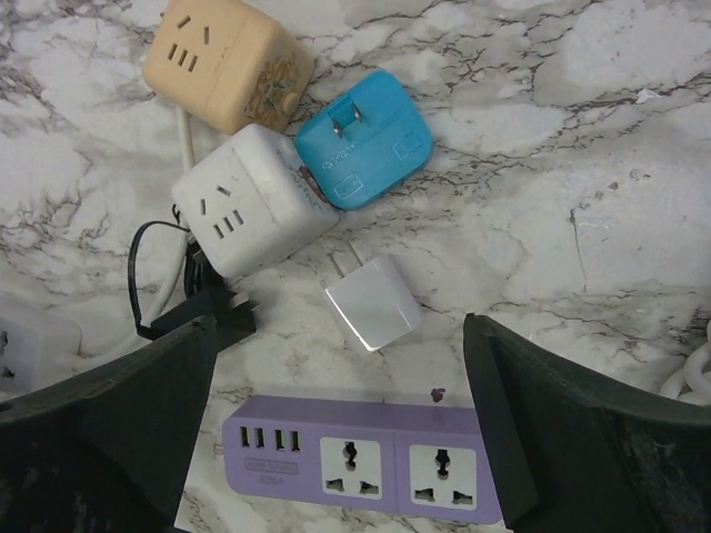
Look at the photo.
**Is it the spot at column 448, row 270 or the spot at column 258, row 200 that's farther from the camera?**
the spot at column 448, row 270

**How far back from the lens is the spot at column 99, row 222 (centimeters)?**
approx. 29.5 cm

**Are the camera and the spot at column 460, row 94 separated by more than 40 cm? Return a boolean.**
false

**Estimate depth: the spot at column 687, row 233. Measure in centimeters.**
approx. 21.2 cm

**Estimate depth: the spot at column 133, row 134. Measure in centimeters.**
approx. 28.1 cm

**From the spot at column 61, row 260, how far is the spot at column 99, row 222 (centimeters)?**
approx. 4.4 cm

